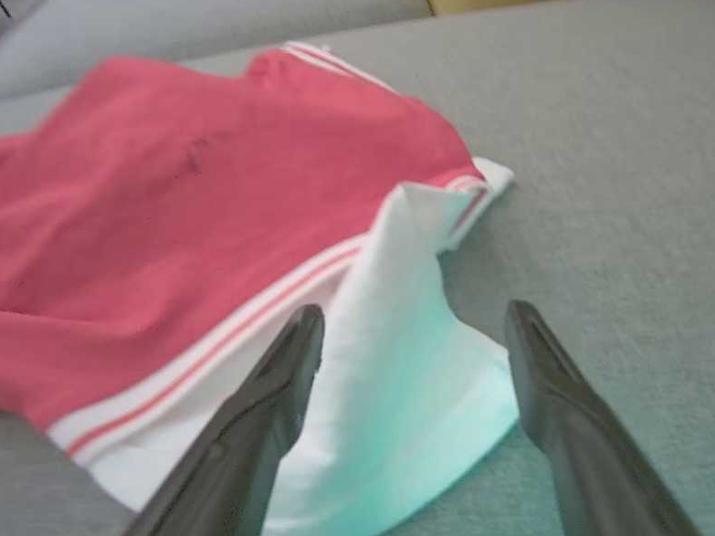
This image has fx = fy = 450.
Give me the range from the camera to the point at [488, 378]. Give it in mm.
138 mm, roughly.
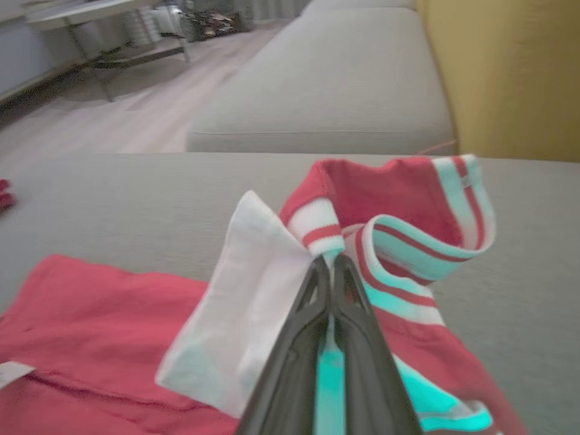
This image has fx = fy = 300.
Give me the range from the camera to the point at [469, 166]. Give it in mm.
117 mm, roughly.
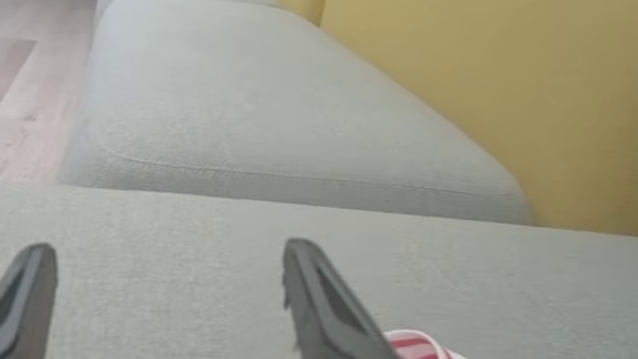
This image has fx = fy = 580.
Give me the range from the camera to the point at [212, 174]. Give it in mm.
616 mm, roughly.
